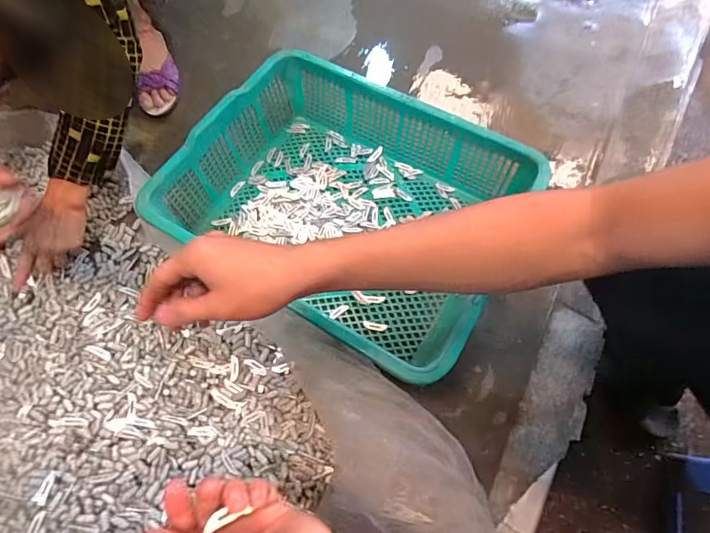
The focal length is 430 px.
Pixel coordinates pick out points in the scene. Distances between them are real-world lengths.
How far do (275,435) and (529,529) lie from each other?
1.081 ft

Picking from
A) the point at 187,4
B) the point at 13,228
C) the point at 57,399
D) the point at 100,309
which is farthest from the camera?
the point at 187,4

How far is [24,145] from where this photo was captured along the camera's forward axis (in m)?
0.758

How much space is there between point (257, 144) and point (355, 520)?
586 mm

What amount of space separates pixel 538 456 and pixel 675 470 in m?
0.272

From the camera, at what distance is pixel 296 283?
0.320 m

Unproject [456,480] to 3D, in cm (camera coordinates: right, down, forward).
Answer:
(11.1, 23.5, 46.9)

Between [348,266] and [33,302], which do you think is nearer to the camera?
[348,266]

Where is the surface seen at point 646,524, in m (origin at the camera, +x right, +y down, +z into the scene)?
(0.426, 0.377, 0.625)

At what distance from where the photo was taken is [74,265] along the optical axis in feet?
2.189

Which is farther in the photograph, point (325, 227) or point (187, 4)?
point (187, 4)

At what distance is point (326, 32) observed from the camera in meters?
0.920

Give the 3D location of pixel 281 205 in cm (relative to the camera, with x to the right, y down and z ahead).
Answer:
(-11.9, -10.0, 69.2)

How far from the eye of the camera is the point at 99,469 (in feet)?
1.616

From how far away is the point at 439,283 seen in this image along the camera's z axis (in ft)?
1.110

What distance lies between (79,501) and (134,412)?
0.106 m

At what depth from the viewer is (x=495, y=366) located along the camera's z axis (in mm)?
599

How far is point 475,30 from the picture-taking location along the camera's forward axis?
1049mm

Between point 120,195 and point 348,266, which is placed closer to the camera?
point 348,266

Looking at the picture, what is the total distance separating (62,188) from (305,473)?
0.520 meters

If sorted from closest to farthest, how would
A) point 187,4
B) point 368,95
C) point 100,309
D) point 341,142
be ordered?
1. point 100,309
2. point 368,95
3. point 341,142
4. point 187,4

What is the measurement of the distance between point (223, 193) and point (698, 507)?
876 millimetres

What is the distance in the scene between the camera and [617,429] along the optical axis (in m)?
0.666
